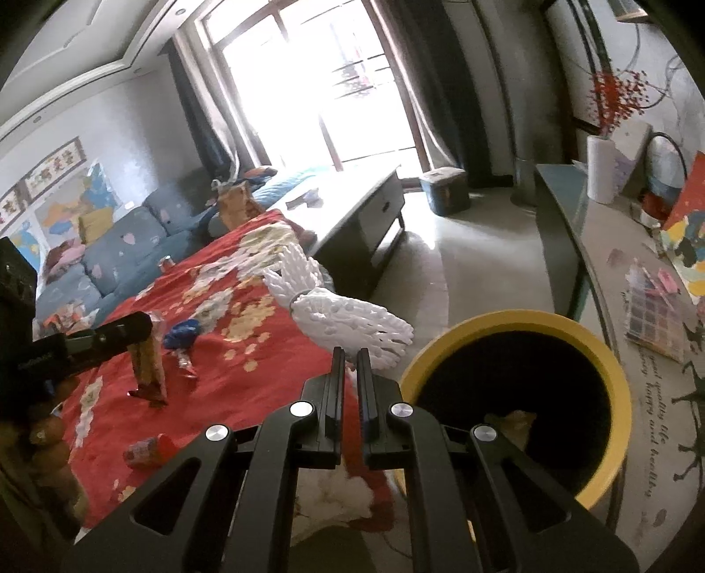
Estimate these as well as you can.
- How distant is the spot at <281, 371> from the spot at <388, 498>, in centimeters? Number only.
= 16.4
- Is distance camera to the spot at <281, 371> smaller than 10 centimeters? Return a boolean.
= False
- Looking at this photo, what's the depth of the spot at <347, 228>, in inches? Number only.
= 40.3
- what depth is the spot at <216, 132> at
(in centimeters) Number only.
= 214.4
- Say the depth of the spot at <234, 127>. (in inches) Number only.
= 88.5
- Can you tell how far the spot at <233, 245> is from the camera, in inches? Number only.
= 26.4
